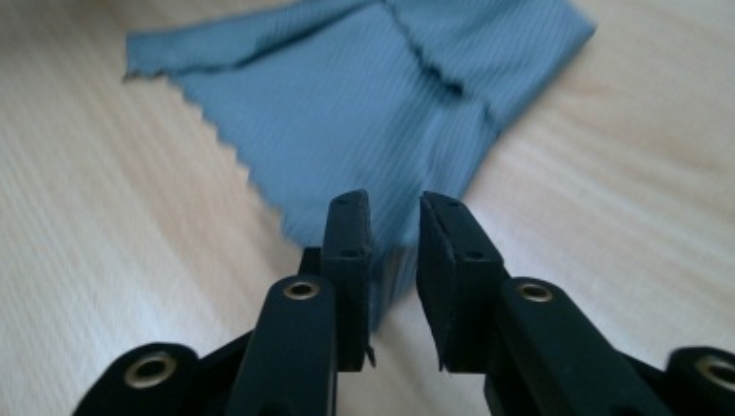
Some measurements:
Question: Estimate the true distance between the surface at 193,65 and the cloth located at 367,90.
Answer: ~8.1 centimeters

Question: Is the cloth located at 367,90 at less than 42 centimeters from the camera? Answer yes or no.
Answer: yes

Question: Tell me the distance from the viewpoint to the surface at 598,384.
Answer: ~5.2 centimeters

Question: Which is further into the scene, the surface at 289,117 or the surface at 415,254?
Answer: the surface at 289,117

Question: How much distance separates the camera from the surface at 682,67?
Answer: ~18.4 centimeters

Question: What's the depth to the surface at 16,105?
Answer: ~17.5 centimeters

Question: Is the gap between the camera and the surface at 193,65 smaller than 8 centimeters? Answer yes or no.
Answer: no

